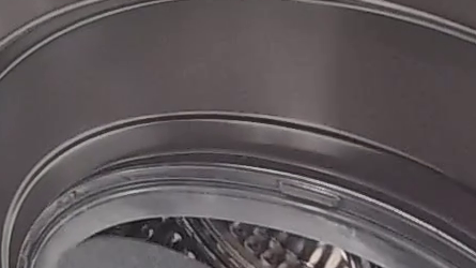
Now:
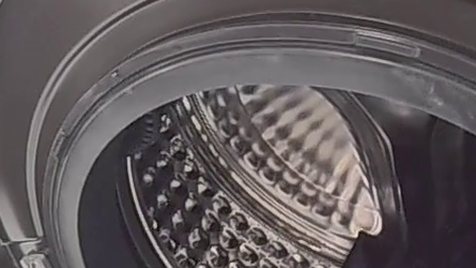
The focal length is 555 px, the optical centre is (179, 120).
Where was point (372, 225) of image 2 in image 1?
out of view
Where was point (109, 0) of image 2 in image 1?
[67, 129]
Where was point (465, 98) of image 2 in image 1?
[388, 243]
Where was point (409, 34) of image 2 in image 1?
[334, 184]
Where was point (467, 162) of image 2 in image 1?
hidden
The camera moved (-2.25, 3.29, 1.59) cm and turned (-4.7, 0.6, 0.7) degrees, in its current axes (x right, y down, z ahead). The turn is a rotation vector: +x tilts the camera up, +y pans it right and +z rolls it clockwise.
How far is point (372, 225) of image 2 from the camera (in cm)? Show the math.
In image 1: out of view, so can't triangulate
Depth by eye ≈ 54.8 cm
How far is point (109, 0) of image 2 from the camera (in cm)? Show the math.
In image 1: (67, 129)
Lens distortion: small
Corrected for the turn = (67, 129) rotated by (4.7, -0.6, -0.7) degrees = (61, 85)
Parallax in y = 85 − 0 = 85 px
Pixels from centre = 85 − 120 = -35 px
Depth = (focal length × move down − pixels from centre × move ahead) ÷ parallax = (555 × 3.29 − (-35) × 1.59) ÷ 85 = (1825.95 − (-55.65)) ÷ 85 = 1881.6 ÷ 85 = 22.1 cm
